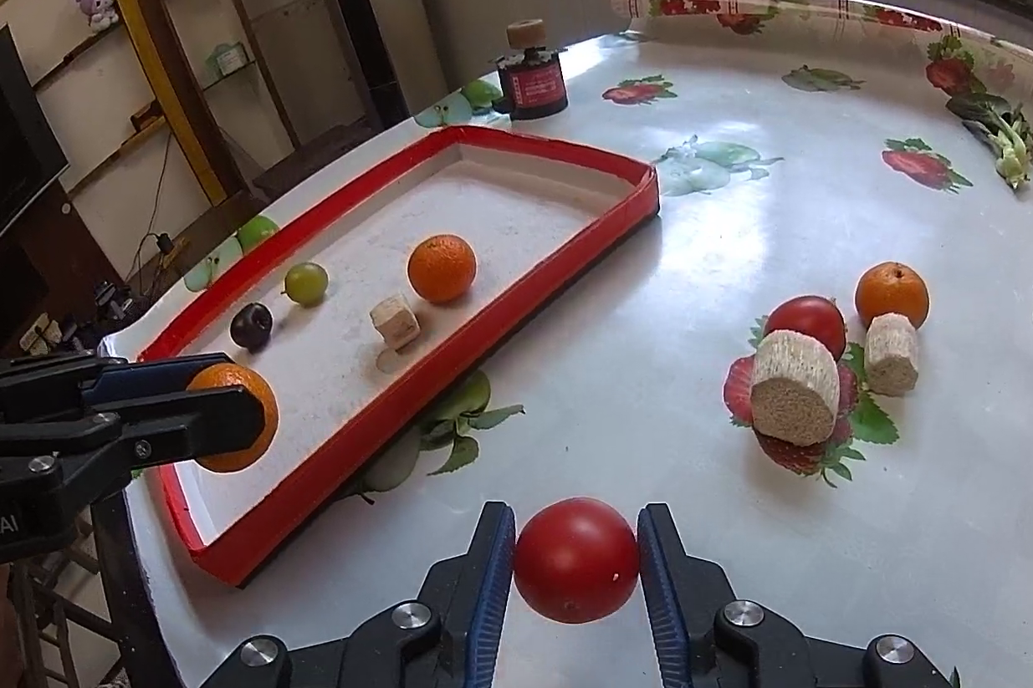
Prompt: Which is closer: the red tomato at (x=575, y=566), the beige chunk at (x=793, y=392)?
A. the beige chunk
B. the red tomato
Response: B.

Prompt: What's the camera depth reading for the small orange at (x=440, y=267)?
A. 15.1cm
B. 24.6cm
Response: B.

Prompt: Could you tell me whether the small orange at (x=440, y=267) would fit into a gap 7cm wide?
A. No
B. Yes
Response: B.

